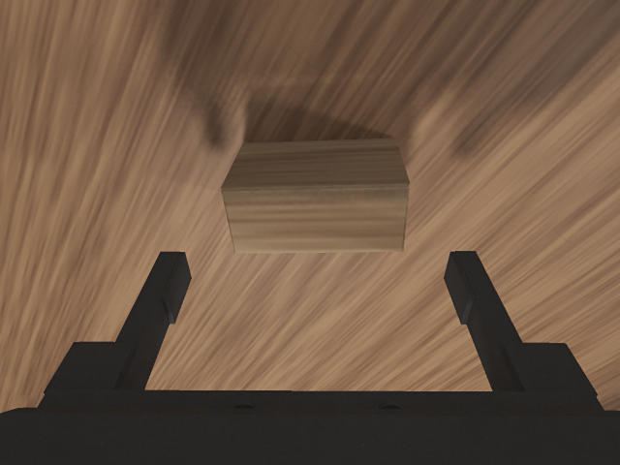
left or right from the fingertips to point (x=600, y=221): Right
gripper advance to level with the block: 0.01 meters
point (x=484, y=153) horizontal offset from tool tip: 0.08 meters to the right
